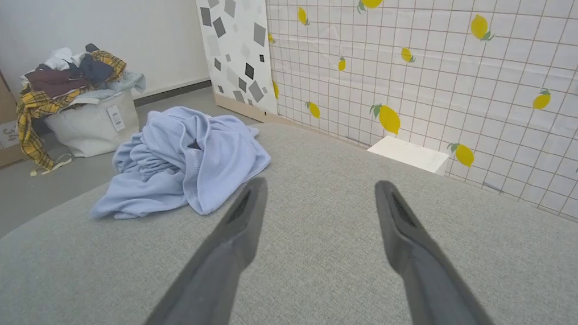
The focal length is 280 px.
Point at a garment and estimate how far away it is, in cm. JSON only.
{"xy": [185, 160], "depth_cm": 31.6}
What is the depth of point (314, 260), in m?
0.265
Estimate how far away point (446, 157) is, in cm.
86.2
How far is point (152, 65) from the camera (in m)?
1.748
